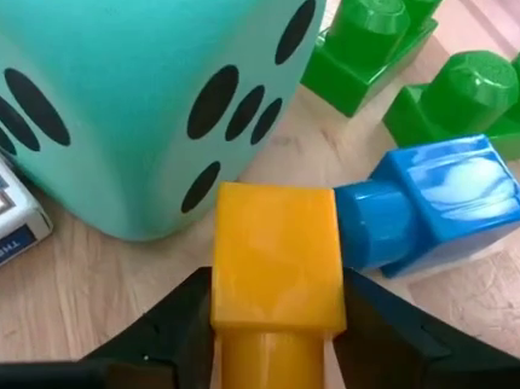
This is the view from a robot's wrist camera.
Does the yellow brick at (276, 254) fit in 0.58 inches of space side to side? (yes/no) No
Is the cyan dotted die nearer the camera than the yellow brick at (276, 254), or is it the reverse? The cyan dotted die
